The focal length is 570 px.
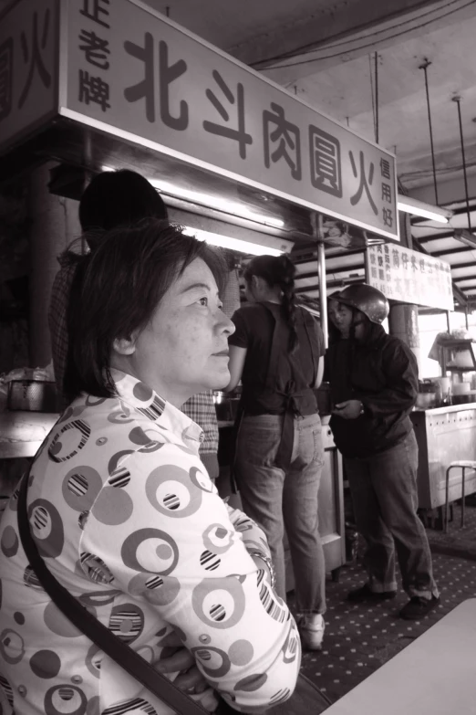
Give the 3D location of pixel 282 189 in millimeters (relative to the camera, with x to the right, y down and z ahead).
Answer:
(259, -982, 3361)

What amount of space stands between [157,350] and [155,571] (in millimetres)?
382

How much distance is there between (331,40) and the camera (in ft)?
14.6

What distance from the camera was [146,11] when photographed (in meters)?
2.62

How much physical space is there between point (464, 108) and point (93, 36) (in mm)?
5765

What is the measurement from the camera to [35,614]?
793 millimetres

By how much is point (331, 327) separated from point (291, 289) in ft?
3.13

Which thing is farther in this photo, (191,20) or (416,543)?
(191,20)

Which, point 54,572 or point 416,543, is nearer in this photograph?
point 54,572

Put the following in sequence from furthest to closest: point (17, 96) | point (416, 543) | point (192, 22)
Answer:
point (192, 22)
point (416, 543)
point (17, 96)

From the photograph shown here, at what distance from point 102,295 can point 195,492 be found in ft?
1.22

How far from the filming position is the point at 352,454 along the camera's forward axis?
3.33m

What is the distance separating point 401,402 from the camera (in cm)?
319

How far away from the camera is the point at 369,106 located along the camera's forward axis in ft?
21.6

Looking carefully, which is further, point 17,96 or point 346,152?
point 346,152

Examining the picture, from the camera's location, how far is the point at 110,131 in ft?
8.02

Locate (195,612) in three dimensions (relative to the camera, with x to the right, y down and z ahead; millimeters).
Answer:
(-55, 329, 743)

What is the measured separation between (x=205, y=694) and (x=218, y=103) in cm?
280

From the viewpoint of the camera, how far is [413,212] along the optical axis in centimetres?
614

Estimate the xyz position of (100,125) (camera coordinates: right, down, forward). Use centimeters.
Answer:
(-57, -97, 240)

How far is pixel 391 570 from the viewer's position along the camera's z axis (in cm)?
341

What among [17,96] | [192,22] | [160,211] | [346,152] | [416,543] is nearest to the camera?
[160,211]

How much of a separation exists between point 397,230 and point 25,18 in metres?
2.94
